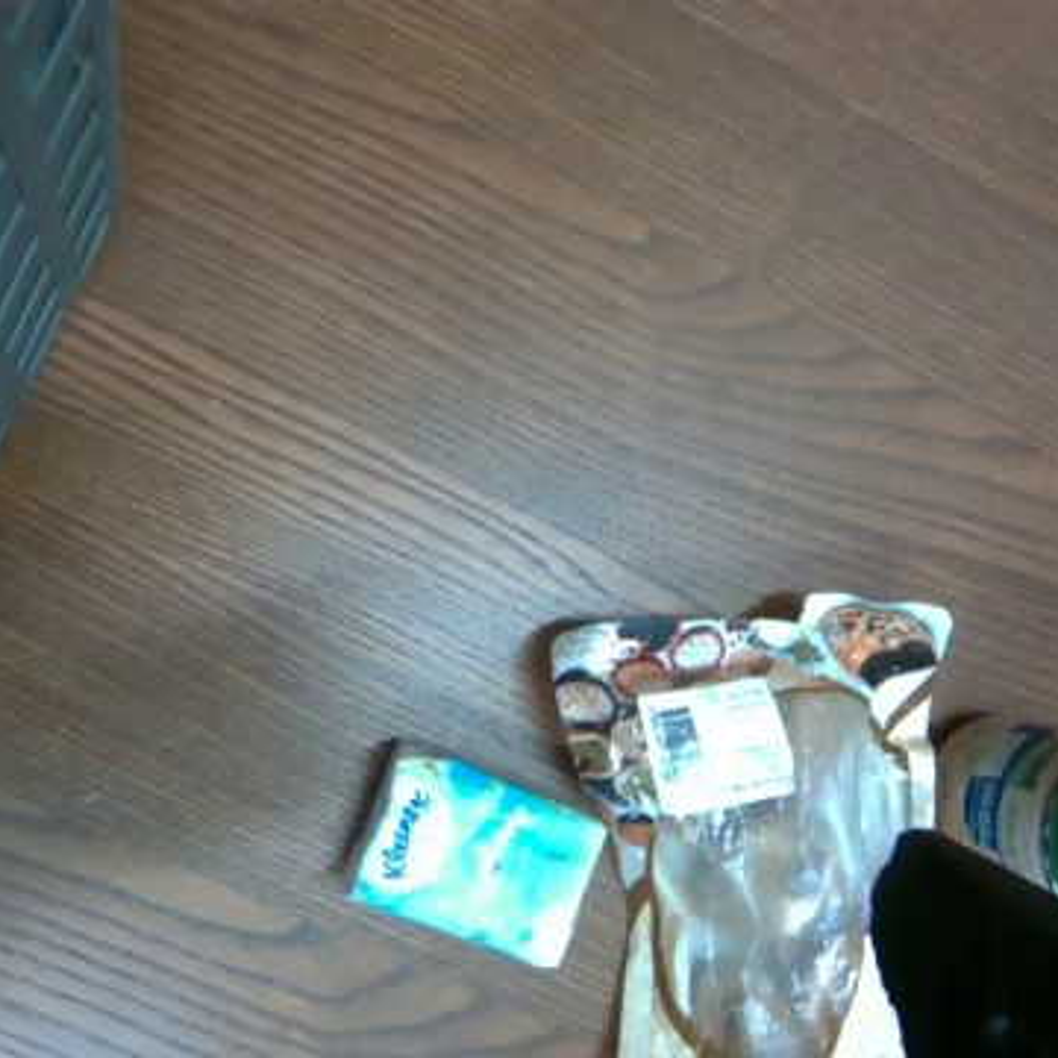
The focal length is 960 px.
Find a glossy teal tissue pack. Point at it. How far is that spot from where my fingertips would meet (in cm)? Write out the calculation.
Where the fingertips would meet: at (408, 869), depth ≈ 9.5 cm
Glossy teal tissue pack: at (477, 853), depth ≈ 31.0 cm
Forward = object depth - fingertip depth = 31.0 - 9.5 = 21.5 cm
Right of the fingertips ≈ 2.0 cm
Down from the fingertips ≈ 7.1 cm
Distance = sqrt(forward^2 + right^2 + down^2) = sqrt(21.5^2 + 2.0^2 + 7.1^2) = 22.7 cm
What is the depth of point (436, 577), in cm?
34.4
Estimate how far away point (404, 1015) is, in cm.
33.2
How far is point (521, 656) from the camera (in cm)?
34.7
